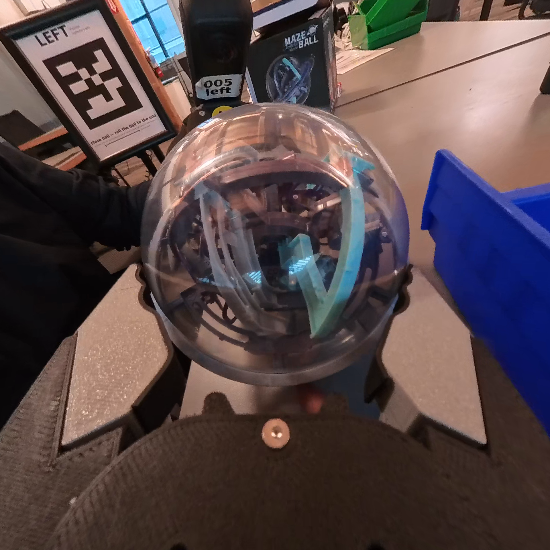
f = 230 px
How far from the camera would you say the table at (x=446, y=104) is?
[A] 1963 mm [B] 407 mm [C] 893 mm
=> B
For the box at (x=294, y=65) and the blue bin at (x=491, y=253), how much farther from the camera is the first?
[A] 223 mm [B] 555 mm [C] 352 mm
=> C
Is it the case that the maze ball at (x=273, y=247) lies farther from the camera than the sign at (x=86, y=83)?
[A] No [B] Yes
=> A
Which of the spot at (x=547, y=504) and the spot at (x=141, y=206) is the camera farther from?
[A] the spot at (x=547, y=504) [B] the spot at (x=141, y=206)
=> B
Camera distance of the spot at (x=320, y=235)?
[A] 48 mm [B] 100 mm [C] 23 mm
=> B
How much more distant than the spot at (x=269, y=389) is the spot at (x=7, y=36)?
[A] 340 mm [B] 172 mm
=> A
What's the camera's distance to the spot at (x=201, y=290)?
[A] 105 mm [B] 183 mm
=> A
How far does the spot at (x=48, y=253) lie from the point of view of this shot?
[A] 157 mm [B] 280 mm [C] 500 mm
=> B
